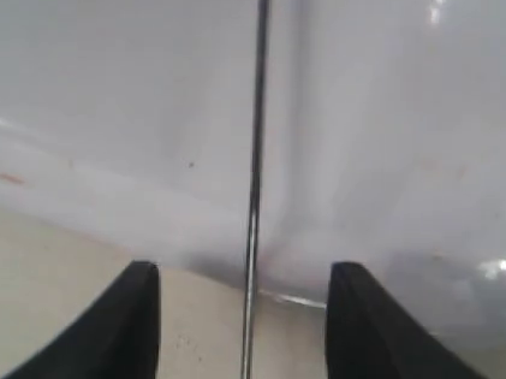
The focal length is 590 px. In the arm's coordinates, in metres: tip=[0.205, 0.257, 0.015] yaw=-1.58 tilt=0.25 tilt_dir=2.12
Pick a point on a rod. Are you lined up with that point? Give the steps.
Rod: at (256, 165)
Where the gripper would land: (263, 246)
Offset right in the picture ~ -0.003 m
Offset up in the picture ~ 0.020 m
Picture right, in the arm's axes = (cos(yaw), sin(yaw)) = (cos(-1.58), sin(-1.58)) = (-0.009, -1.000)
Picture up, in the arm's axes = (-sin(yaw), cos(yaw)) = (1.000, -0.009)
Move = offset right * picture right + offset up * picture up = -0.003 * (-0.009, -1.000) + 0.020 * (1.000, -0.009) = (0.020, 0.003) m
Target = tip + move = (0.205, 0.257) + (0.020, 0.003) = (0.225, 0.260) m
Length of the move = sqrt(0.020**2 + 0.003**2) = 0.02022 m
Lined up (within 0.02 m)? 0.02022 >= 0.02, so no
